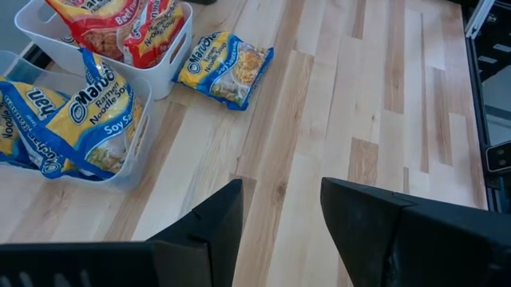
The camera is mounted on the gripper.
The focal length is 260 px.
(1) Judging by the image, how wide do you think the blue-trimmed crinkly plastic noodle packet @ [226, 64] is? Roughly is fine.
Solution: 11 centimetres
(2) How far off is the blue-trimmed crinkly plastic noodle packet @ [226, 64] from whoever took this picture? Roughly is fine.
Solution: 40 centimetres
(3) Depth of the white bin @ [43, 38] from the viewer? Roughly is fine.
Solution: 33 centimetres
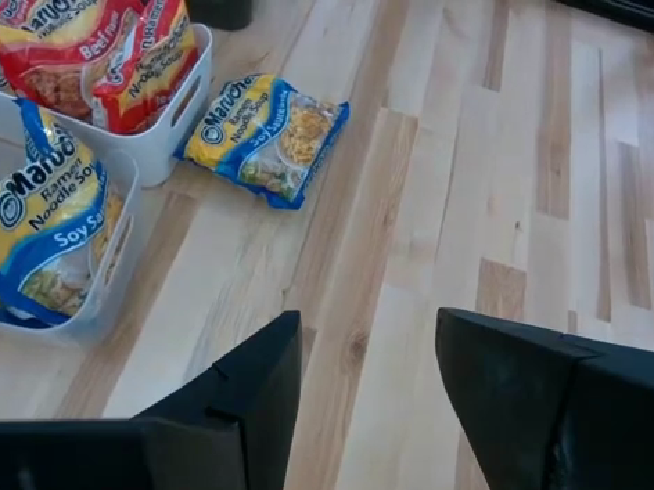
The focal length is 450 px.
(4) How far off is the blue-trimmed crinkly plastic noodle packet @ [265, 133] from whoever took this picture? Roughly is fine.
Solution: 41 centimetres
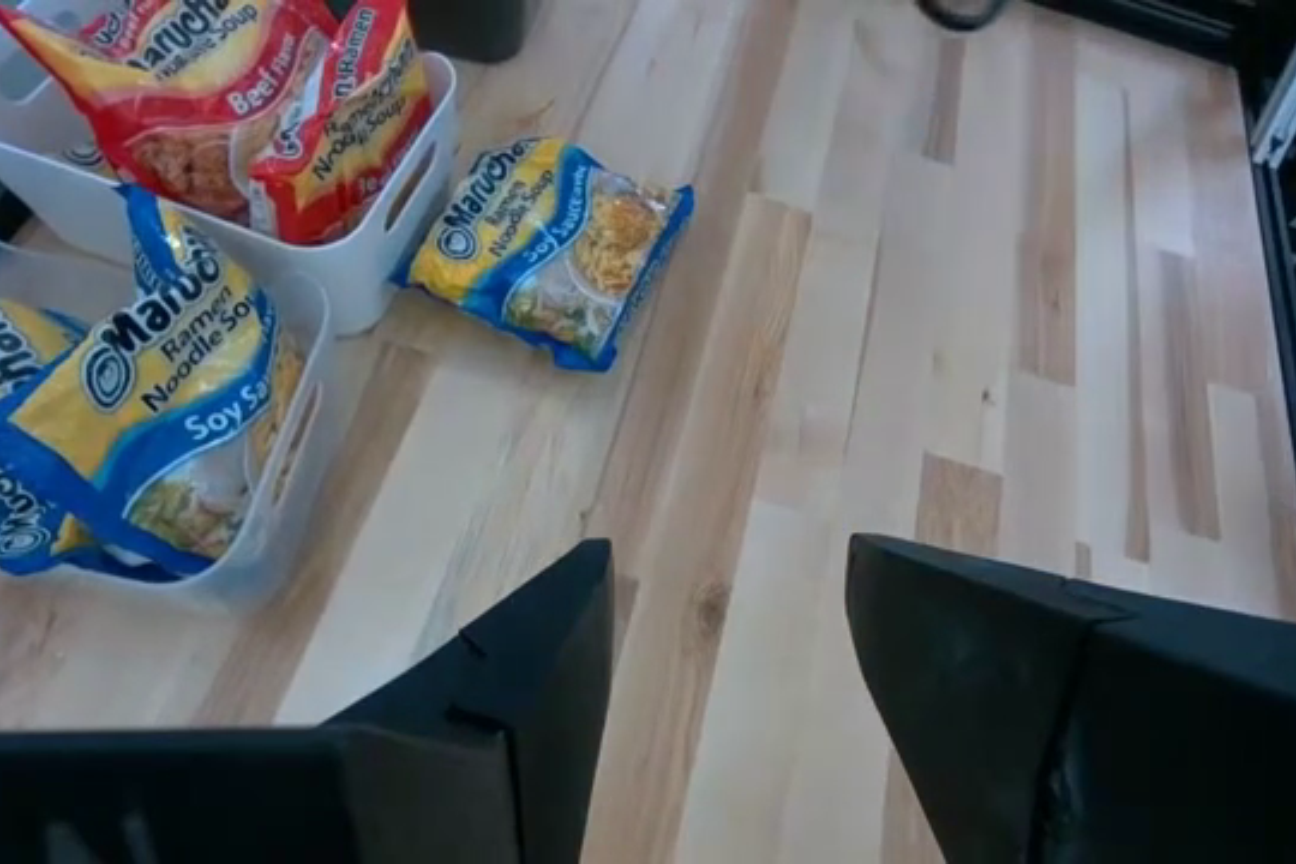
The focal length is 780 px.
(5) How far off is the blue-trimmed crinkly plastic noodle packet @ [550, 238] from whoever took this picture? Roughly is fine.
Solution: 41 centimetres
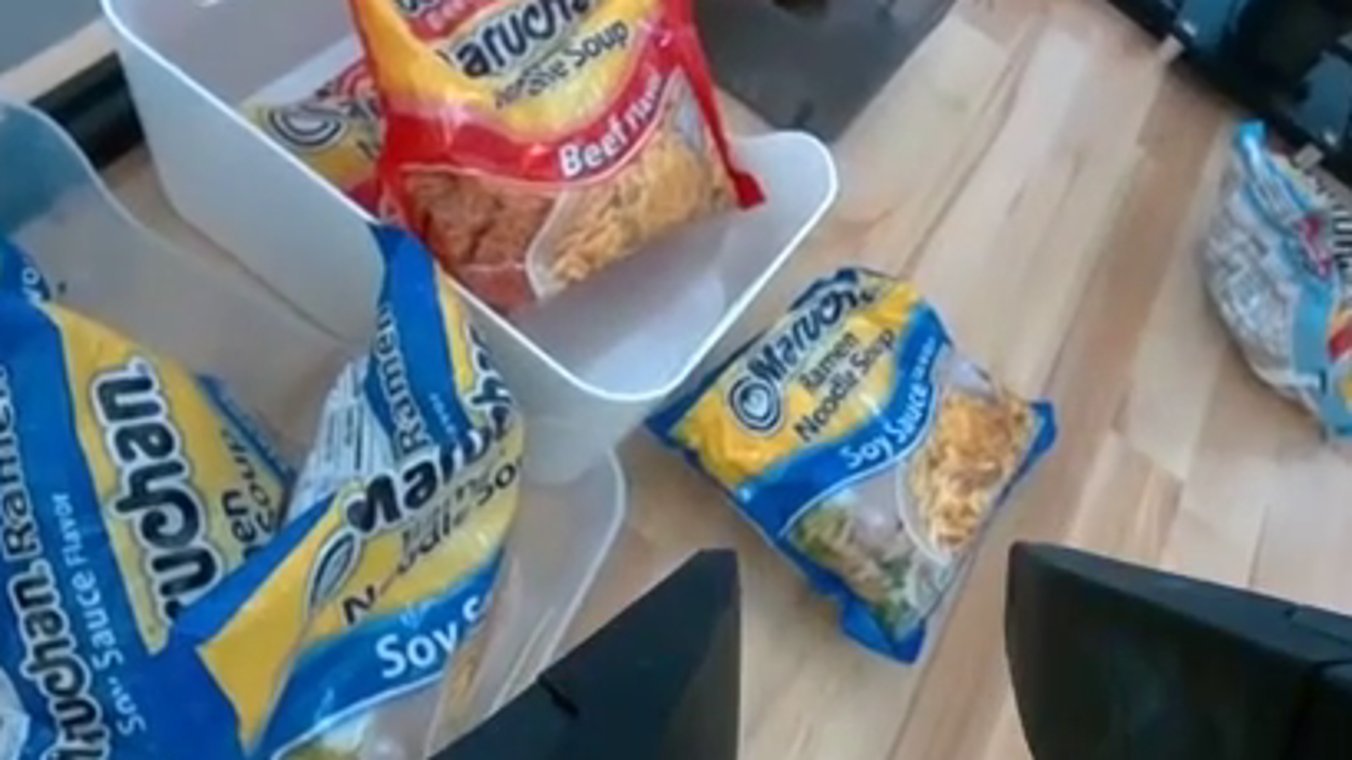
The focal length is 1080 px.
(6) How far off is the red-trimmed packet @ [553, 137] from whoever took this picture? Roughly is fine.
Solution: 32 centimetres
